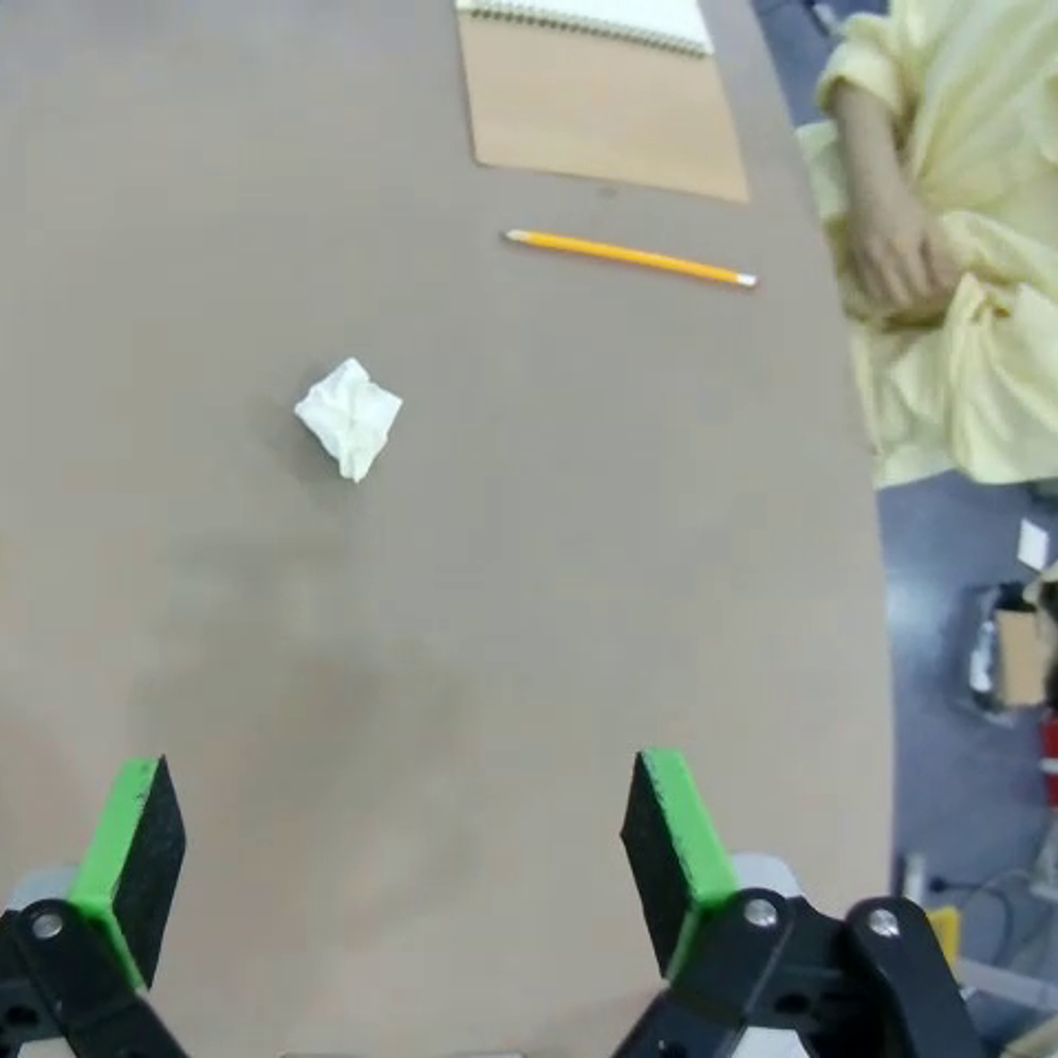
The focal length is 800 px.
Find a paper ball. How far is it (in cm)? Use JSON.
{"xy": [351, 417], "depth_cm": 40.7}
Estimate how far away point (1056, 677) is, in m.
1.63
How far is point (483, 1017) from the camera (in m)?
0.41
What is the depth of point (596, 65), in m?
0.49
